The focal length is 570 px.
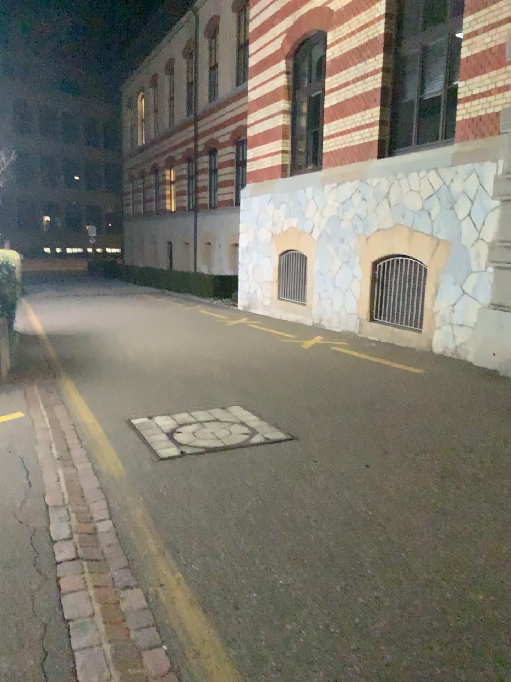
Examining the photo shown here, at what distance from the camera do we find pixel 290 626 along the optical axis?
2.25 meters

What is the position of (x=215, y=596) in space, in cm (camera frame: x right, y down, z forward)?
(-17, 113, 244)

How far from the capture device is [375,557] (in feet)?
9.00

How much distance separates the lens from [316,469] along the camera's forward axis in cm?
384

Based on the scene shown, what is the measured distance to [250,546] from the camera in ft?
9.36

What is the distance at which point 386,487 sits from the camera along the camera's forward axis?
139 inches

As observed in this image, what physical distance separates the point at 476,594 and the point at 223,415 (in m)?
2.86

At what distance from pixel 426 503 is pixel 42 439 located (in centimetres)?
282

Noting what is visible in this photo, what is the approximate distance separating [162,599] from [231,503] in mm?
961

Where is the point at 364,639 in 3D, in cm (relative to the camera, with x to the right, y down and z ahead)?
(42, 116, 216)

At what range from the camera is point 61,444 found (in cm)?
424

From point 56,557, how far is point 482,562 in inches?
79.5

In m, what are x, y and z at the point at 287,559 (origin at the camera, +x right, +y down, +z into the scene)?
(0.16, 1.09, 2.73)

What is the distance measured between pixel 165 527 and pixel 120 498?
48 centimetres

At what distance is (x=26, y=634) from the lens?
2.14 m

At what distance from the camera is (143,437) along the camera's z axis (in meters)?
4.47

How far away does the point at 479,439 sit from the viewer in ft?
14.2
